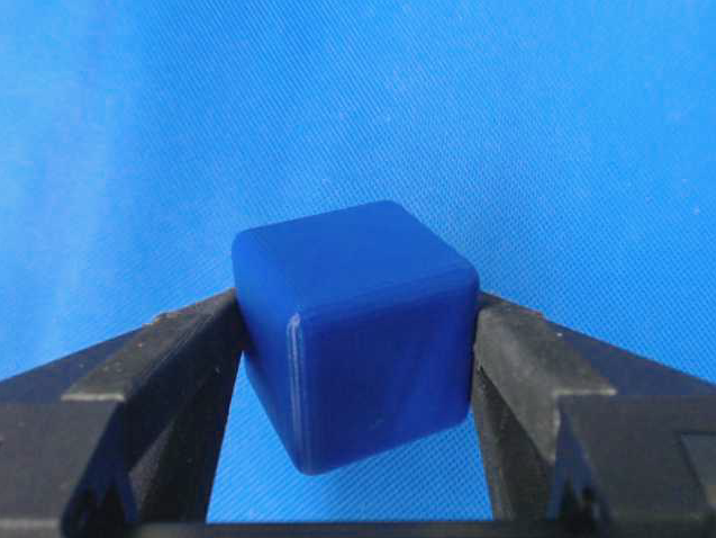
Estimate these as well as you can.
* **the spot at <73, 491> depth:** 3.2 inches
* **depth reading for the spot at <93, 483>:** 3.3 inches
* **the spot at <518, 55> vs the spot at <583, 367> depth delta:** 5.0 inches
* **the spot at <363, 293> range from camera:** 4.7 inches
